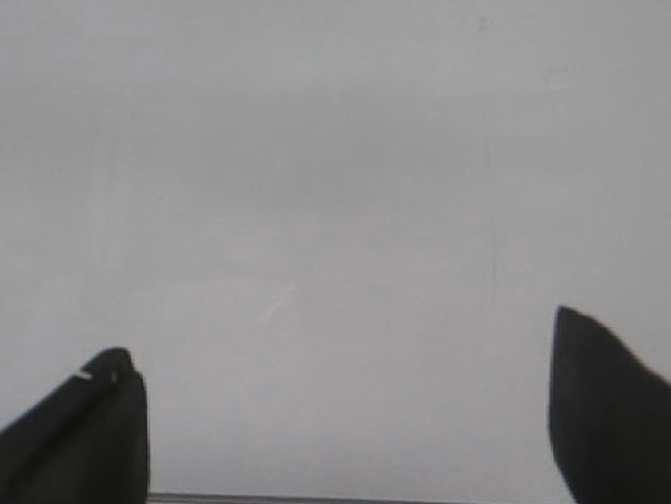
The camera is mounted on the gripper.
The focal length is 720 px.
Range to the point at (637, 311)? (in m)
0.355 m

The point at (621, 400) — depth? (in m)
0.093 m

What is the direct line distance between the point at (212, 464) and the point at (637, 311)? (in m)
0.239 m

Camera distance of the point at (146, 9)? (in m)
0.305 m

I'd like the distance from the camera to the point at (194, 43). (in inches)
12.2 in

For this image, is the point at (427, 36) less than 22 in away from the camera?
Yes

